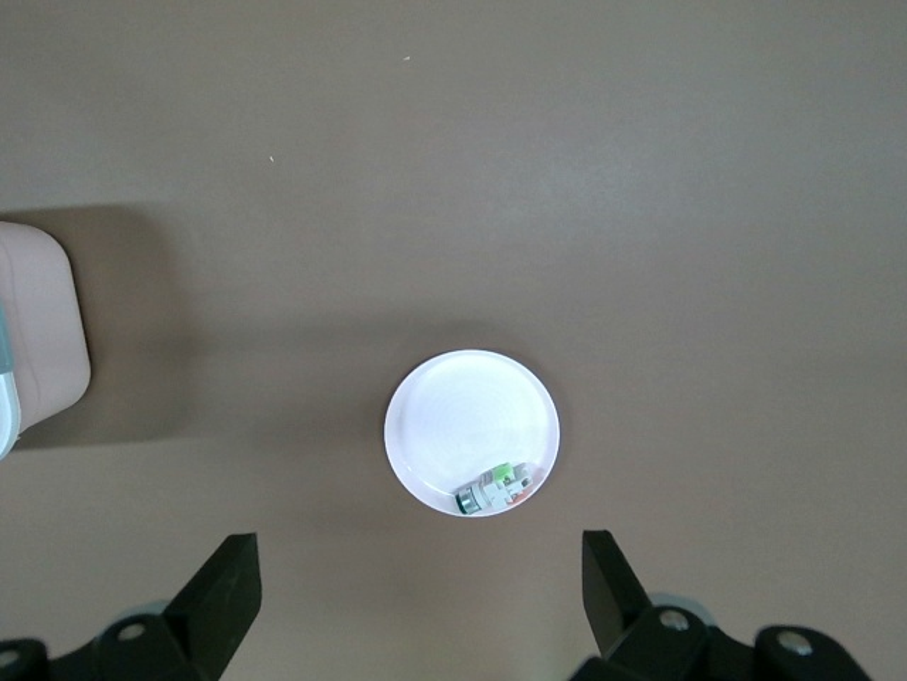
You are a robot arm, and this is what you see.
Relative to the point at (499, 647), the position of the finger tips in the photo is higher.
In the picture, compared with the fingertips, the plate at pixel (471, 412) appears higher.
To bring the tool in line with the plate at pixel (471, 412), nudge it right.
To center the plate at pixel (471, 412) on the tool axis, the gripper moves 3.0 cm to the right and 6.3 cm down.
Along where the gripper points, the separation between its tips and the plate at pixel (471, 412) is 42.0 cm.
